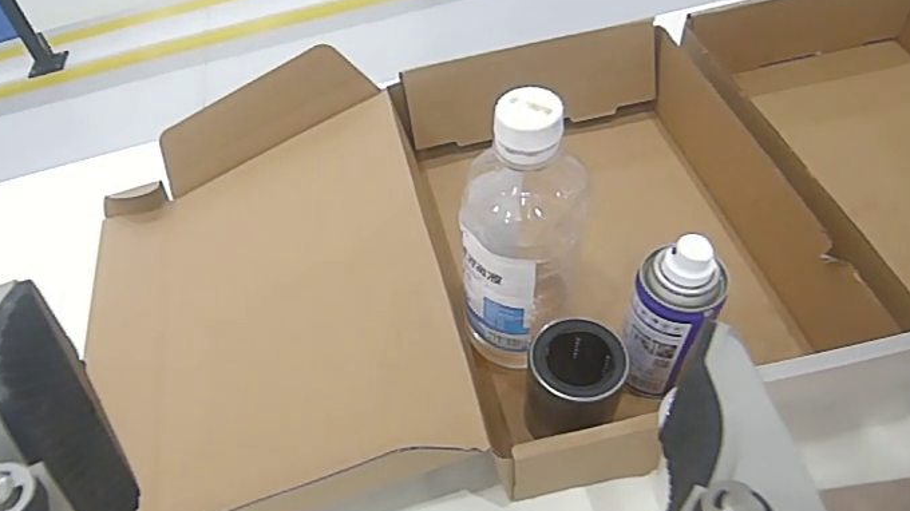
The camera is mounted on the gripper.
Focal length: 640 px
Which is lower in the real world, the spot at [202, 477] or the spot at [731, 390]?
The spot at [202, 477].
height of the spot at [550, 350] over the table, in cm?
6.6 cm.
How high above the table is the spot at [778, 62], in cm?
0.0 cm.
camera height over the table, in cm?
37.1 cm.
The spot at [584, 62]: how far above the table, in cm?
4.5 cm.
